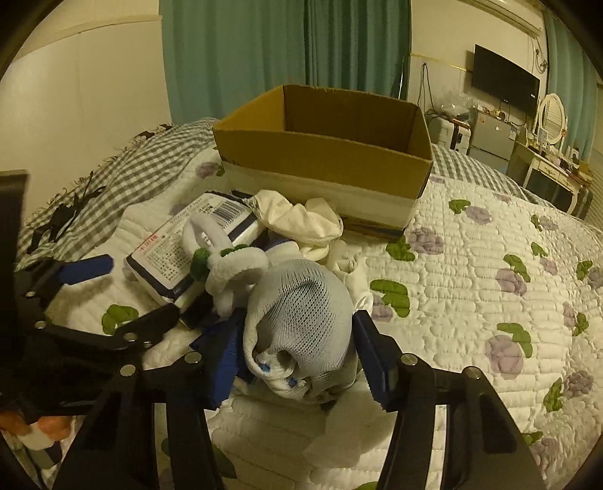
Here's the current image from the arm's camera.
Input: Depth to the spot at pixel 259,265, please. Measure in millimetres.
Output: 114
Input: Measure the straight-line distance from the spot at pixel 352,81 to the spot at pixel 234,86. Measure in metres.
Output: 1.229
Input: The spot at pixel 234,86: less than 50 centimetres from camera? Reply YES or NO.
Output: NO
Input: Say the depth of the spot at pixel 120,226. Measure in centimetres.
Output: 24.3
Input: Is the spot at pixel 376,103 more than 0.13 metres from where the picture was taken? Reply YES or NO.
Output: YES
